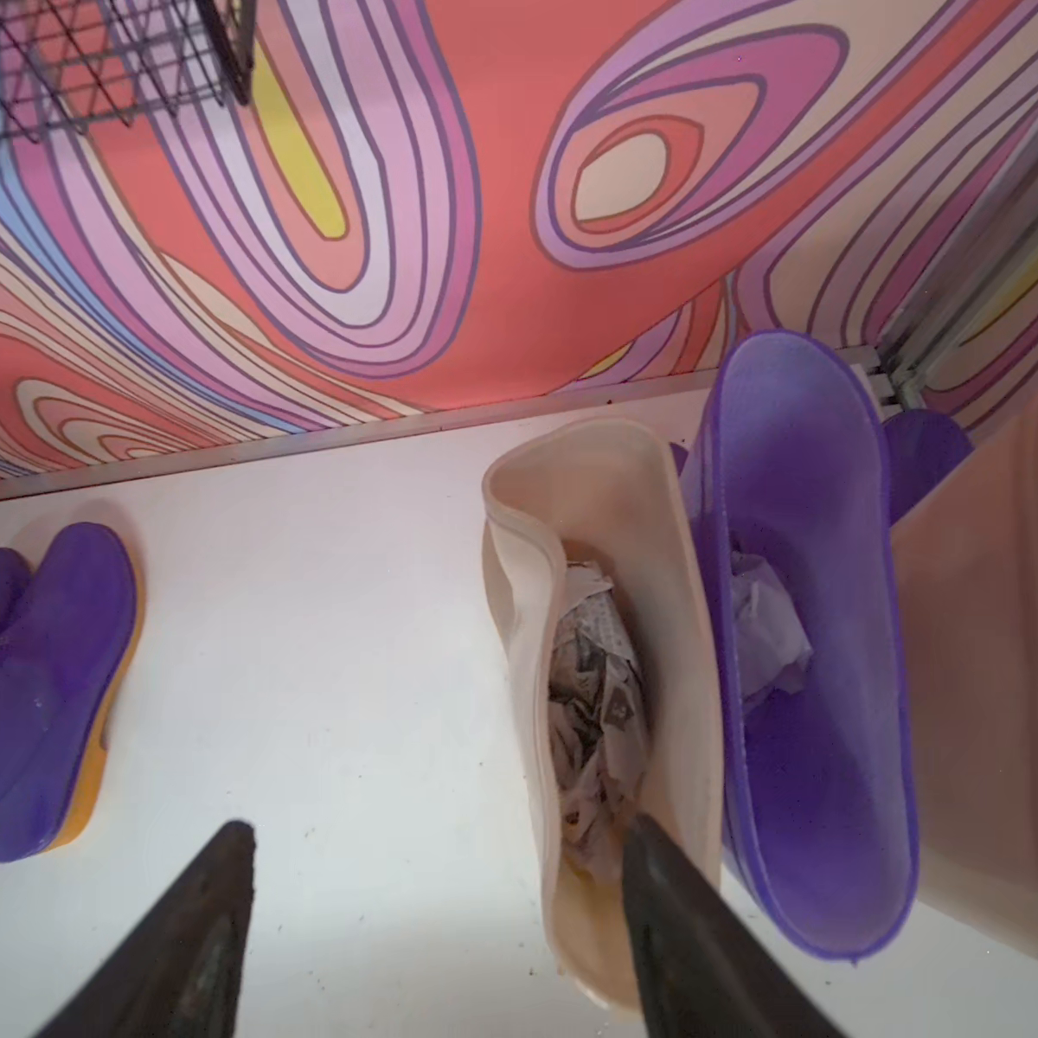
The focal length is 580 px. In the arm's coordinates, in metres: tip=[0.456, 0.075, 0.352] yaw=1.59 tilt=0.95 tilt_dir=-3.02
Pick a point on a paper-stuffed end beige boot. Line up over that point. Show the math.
Paper-stuffed end beige boot: pixel (602, 539)
Spot straight below the gripper: (512, 844)
Offset right in the picture ~ 0.050 m
Offset up in the picture ~ 0.108 m
Picture right, in the arm's axes = (cos(yaw), sin(yaw)) = (cos(1.59), sin(1.59)) = (-0.019, 1.000)
Picture up, in the arm's axes = (-sin(yaw), cos(yaw)) = (-1.000, -0.019)
Move = offset right * picture right + offset up * picture up = 0.050 * (-0.019, 1.000) + 0.108 * (-1.000, -0.019) = (-0.109, 0.048) m
New position = tip + move = (0.456, 0.075) + (-0.109, 0.048) = (0.347, 0.123) m
Distance to move = sqrt((-0.109)**2 + 0.048**2) = 0.119 m
Lined up before moving (within 0.02 m)? 0.119 >= 0.02, so no
